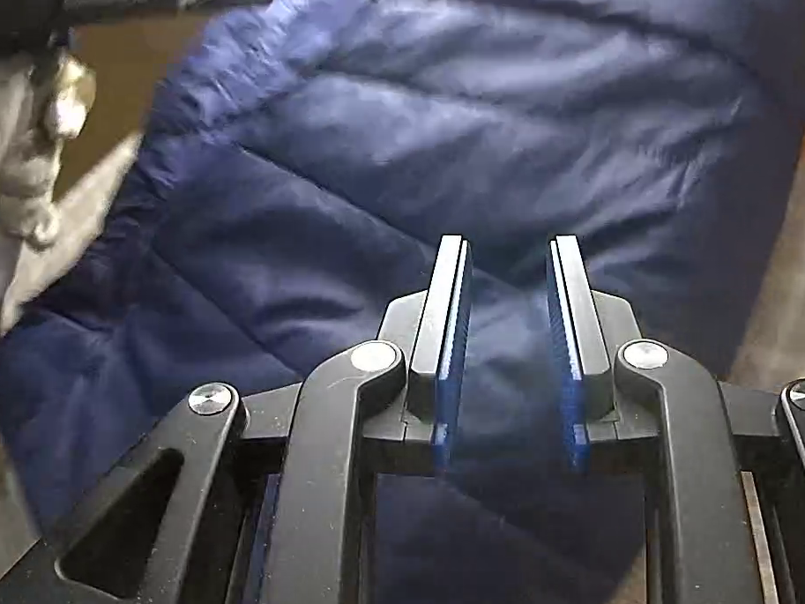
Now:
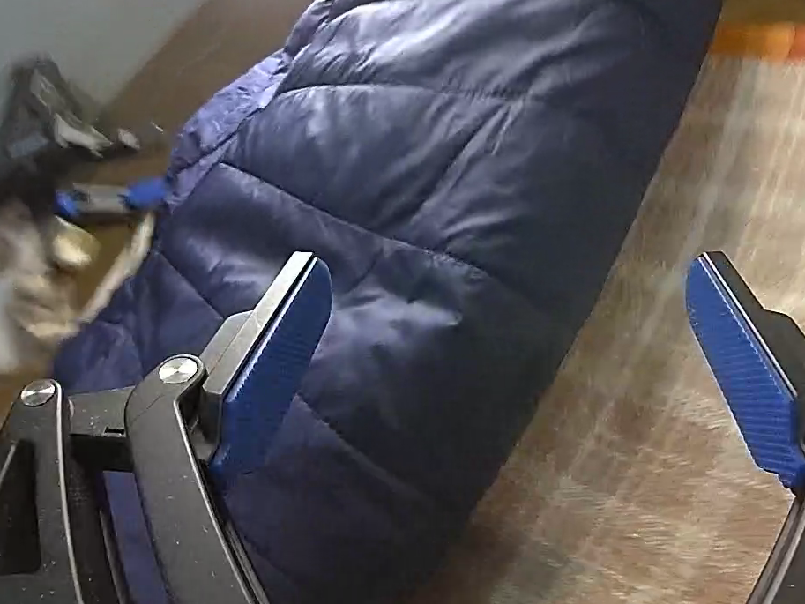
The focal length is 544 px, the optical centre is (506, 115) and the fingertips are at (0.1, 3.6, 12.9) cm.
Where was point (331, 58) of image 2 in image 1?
[417, 59]
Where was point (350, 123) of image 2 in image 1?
[466, 147]
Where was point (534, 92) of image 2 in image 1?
[704, 161]
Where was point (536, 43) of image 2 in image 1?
[696, 110]
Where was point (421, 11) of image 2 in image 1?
[550, 41]
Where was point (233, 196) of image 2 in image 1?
[290, 202]
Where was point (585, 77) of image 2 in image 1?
[741, 155]
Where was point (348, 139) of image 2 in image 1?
[467, 167]
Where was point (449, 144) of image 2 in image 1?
[615, 196]
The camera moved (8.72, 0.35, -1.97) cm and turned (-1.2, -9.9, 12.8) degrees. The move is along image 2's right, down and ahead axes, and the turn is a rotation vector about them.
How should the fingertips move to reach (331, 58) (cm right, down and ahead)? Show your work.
In image 1: (417, 59)
Lens distortion: small
Without the rotation = (417, 59) rotated by (1.2, 9.9, -12.8) degrees = (500, 59)
Disparity in x = 500 - 331 = 169 px
Pixels from centre = 500 - 506 = -6 px
Depth = (focal length · move right - pixels from centre · move ahead) / disparity = (544 · 8.72 - (-6) · (-1.97)) / 169 = (4743.68 - 11.82) / 169 = 4731.86 / 169 = 28.0 cm
Right of the camera ≈ -9.4 cm
Down from the camera ≈ -3.1 cm
Offset = (right, down, depth) - fingertips = (-9.4, -3.1, 28.0) - (0.1, 3.6, 12.9) = (-9.5, -6.7, 15.1) cm
Between the fingers? no
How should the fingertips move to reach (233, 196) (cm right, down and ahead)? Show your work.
In image 1: (290, 202)
Lens distortion: too large to triangulate
Depth ≈ 25.3 cm
Right of the camera ≈ -14.1 cm
Down from the camera ≈ 4.2 cm
Offset = (right, down, depth) - fingertips = (-14.1, 4.2, 25.3) - (0.1, 3.6, 12.9) = (-14.2, 0.6, 12.4) cm
Between the fingers? no
